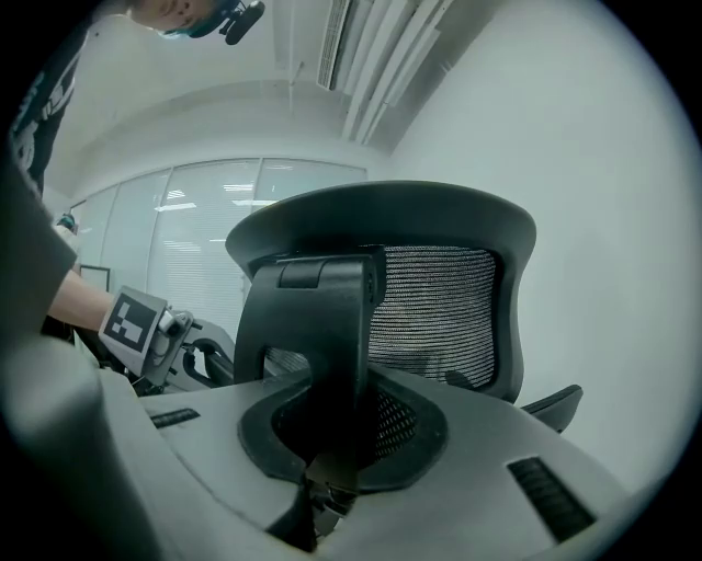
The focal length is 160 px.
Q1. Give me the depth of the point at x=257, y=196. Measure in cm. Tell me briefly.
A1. Depth: 131 cm.

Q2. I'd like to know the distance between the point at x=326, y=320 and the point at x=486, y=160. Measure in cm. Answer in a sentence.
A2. I get 106 cm.

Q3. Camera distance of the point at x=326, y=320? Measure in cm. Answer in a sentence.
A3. It's 7 cm away.

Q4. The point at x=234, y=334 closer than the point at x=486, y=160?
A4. No.

